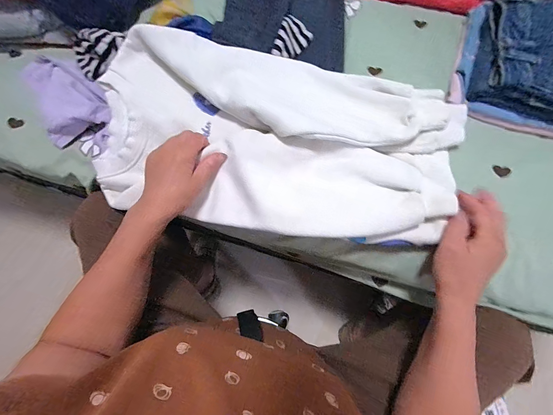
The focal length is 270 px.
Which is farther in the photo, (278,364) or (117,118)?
(117,118)

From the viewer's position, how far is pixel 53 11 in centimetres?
49.3

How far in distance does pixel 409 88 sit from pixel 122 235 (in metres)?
0.470

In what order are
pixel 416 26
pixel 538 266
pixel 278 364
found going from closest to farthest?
pixel 278 364 → pixel 538 266 → pixel 416 26

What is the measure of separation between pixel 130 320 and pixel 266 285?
0.545 metres

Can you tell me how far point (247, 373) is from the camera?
11.00 inches

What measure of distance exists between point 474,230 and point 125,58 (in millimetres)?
544

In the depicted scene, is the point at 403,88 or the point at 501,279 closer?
the point at 501,279

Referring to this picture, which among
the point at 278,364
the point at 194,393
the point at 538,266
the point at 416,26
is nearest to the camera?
the point at 194,393

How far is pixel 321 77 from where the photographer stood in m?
0.423

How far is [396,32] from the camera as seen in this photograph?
516 mm

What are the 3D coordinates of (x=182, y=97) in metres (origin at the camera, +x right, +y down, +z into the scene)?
(-0.145, -0.170, 0.416)

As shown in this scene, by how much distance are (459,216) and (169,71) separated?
46.3cm

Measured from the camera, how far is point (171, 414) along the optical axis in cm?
22.6

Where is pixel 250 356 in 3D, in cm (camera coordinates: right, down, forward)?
(-2.9, 17.0, 30.5)

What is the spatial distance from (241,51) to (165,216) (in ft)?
0.866

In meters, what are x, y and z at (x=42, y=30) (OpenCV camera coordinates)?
(-0.433, -0.329, 0.499)

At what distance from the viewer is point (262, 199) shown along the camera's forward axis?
38.0cm

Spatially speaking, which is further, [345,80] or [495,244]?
[345,80]

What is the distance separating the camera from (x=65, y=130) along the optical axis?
43.8 cm

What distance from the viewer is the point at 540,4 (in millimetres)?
412

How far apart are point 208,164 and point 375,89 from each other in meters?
0.287

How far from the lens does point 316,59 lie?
0.496m
